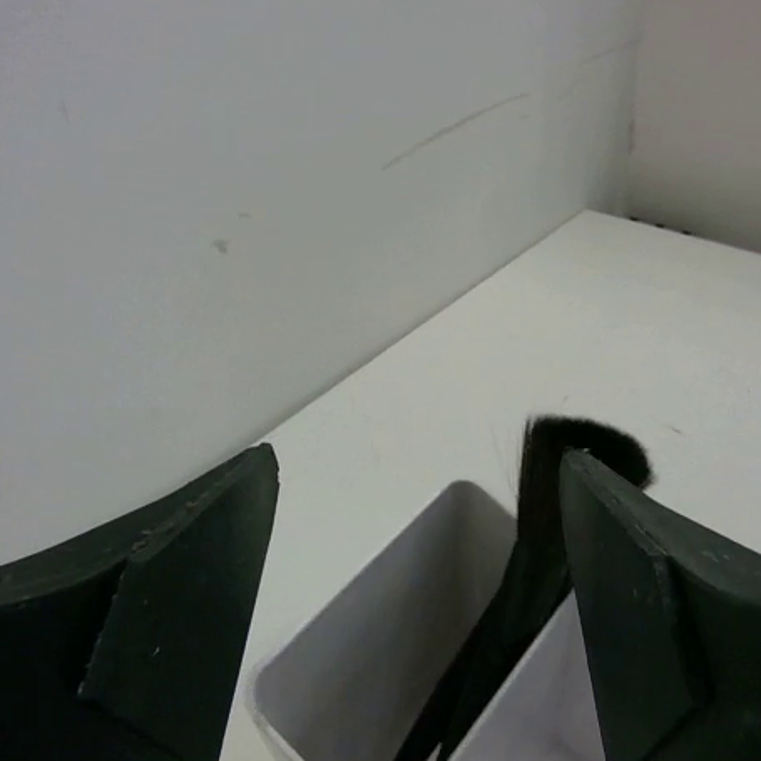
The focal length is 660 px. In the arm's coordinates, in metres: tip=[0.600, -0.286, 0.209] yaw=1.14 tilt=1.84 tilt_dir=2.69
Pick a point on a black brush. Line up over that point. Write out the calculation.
Black brush: pixel (534, 586)
Spot straight below the gripper: (455, 702)
Gap right in the picture: about 0.028 m
Gap up in the picture: about 0.014 m
Picture right, in the arm's axes = (cos(yaw), sin(yaw)) = (cos(1.14), sin(1.14)) = (0.418, 0.909)
Picture up, in the arm's axes = (-sin(yaw), cos(yaw)) = (-0.909, 0.418)
Move = gap right * picture right + gap up * picture up = 0.028 * (0.418, 0.909) + 0.014 * (-0.909, 0.418) = (-0.001, 0.031) m
Target = tip + move = (0.600, -0.286) + (-0.001, 0.031) = (0.599, -0.255) m
Length of the move = sqrt((-0.001)^2 + 0.031^2) = 0.031 m
Lined up before the move (within 0.02 m)? 0.031 >= 0.02, so no
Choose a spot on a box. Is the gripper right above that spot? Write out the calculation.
Box: pixel (337, 698)
Spot straight below the gripper: (455, 702)
Gap right in the picture: about -0.035 m
Gap up in the picture: about -0.003 m
Picture right, in the arm's axes = (cos(yaw), sin(yaw)) = (cos(1.14), sin(1.14)) = (0.418, 0.909)
Picture up, in the arm's axes = (-sin(yaw), cos(yaw)) = (-0.909, 0.418)
Move = gap right * picture right + gap up * picture up = -0.035 * (0.418, 0.909) + (-0.003) * (-0.909, 0.418) = (-0.012, -0.033) m
Target = tip + move = (0.600, -0.286) + (-0.012, -0.033) = (0.588, -0.319) m
Length of the move = sqrt((-0.012)^2 + (-0.033)^2) = 0.035 m
Lined up (within 0.02 m)? 0.035 >= 0.02, so no
